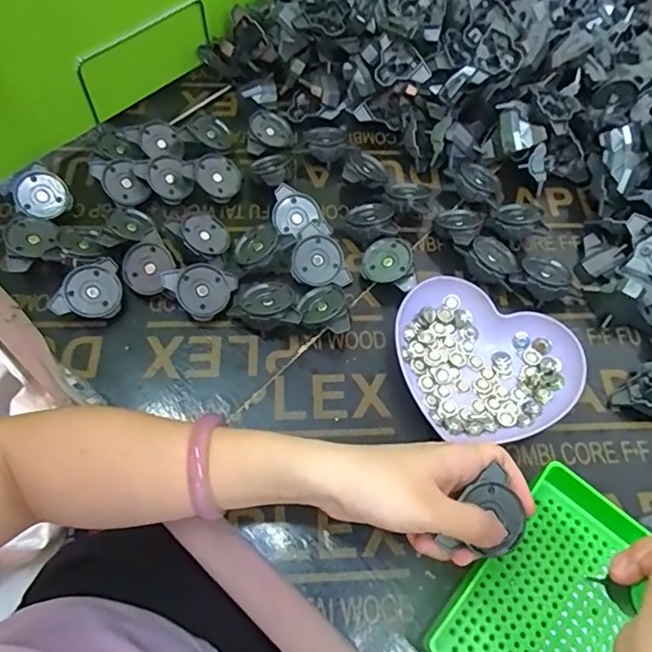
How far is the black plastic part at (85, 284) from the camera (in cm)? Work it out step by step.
Edges: (47, 303), (122, 303)
Real span ≈ 6.2 cm
Span in the image = 122 − 47 = 75 px
Focal length ≈ 540 px
Depth = focal length × real span ÷ span in the image = 540 × 6.2 ÷ 75 = 44.6 cm
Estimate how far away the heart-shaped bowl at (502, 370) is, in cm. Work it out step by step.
Edges: (398, 359), (586, 359)
Real span ≈ 15.2 cm
Span in the image = 586 − 398 = 188 px
Depth = focal length × real span ÷ span in the image = 540 × 15.2 ÷ 188 = 43.7 cm
